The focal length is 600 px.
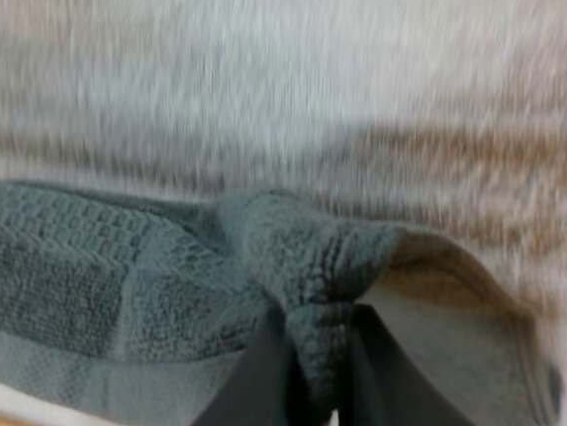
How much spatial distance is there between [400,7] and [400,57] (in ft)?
0.079

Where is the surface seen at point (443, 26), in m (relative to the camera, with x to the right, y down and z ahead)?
(0.077, -0.089, 0.290)

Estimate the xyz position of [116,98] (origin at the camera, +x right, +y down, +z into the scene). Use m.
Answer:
(-0.100, -0.069, 0.363)

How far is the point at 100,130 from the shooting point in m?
0.369

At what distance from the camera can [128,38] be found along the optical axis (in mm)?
357

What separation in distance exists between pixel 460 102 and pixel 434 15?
0.044 m

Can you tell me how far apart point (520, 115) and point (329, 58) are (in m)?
0.098

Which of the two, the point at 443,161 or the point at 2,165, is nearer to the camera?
the point at 443,161

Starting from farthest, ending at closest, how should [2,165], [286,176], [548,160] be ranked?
[2,165]
[286,176]
[548,160]

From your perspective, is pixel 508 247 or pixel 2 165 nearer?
pixel 508 247

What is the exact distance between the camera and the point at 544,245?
28.2 cm

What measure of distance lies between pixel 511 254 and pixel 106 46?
25.6 centimetres

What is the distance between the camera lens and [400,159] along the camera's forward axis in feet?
0.994

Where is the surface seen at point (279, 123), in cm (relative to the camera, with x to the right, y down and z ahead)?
(-0.2, -4.8, 32.6)

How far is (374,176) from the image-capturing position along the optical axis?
1.012ft

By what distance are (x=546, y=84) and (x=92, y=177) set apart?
0.851 feet

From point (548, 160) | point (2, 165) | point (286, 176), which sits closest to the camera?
point (548, 160)

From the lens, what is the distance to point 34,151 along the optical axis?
38.9cm

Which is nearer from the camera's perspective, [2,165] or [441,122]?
[441,122]

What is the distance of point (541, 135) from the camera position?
0.278 metres

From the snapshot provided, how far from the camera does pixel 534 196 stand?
28.1 cm

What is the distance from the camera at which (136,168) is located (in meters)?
0.362

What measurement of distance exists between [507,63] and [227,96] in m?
0.146
